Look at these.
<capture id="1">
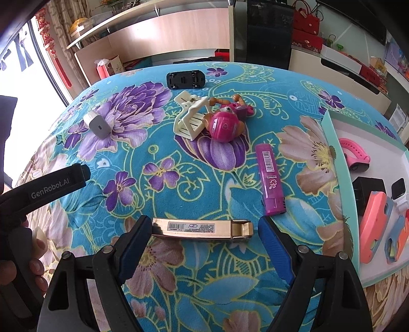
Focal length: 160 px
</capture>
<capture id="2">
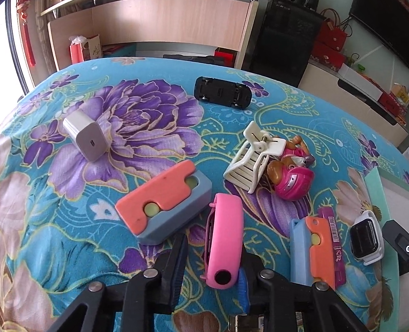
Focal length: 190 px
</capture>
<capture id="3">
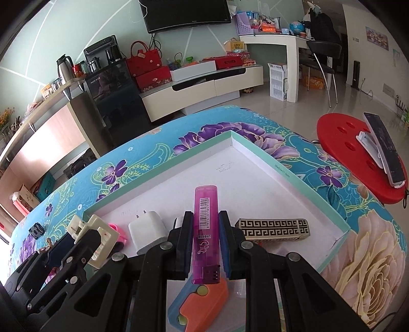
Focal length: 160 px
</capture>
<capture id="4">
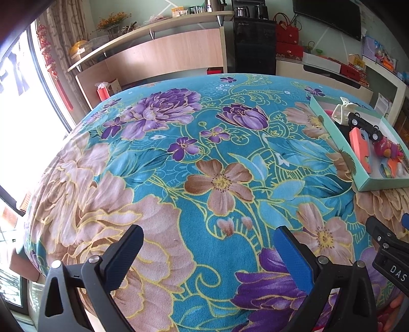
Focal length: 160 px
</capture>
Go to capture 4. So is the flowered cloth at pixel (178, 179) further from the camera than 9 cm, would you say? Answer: yes
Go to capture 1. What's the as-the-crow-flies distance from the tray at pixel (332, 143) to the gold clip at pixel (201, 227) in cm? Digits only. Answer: 19.0
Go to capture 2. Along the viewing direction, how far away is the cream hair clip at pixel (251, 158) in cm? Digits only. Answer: 14.3
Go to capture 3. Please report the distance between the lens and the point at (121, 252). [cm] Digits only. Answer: 17.3
